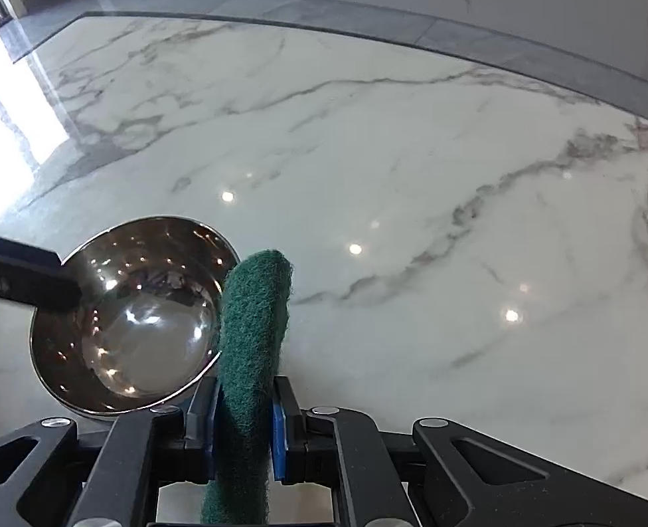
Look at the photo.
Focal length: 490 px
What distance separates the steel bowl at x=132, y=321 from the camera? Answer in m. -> 0.230
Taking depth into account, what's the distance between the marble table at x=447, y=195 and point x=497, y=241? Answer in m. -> 0.057
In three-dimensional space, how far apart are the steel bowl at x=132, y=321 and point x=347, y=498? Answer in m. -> 0.192
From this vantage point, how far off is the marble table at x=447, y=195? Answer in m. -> 0.378
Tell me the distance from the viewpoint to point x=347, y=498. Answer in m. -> 0.065
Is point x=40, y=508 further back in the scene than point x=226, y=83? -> no
